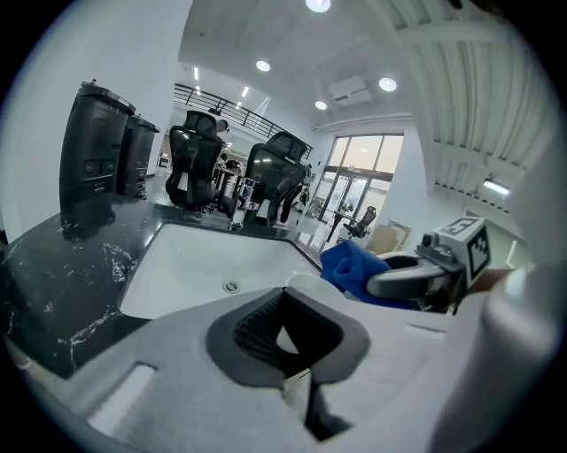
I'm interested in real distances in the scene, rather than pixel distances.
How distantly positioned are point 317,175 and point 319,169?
32.7 cm

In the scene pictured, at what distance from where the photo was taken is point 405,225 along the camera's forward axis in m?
3.069

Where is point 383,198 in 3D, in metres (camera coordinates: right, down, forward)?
(3.477, -0.910, 3.984)

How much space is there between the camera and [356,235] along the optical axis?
3274 millimetres

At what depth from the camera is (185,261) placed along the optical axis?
0.992 ft

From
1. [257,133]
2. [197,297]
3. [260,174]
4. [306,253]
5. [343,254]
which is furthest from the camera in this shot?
[257,133]

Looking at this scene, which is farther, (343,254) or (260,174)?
(260,174)

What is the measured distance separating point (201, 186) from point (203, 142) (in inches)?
15.04

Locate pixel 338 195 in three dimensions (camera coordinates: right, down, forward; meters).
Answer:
(2.340, -1.250, 5.319)

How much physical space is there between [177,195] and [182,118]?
182.55 inches

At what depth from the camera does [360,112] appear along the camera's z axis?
3.986 meters

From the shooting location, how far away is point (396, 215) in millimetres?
3301

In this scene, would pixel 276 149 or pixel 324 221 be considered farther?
pixel 324 221

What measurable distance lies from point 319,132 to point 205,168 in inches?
272.88

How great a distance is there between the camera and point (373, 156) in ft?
14.054

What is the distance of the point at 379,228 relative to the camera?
11.731ft

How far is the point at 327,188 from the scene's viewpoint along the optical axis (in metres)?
5.749
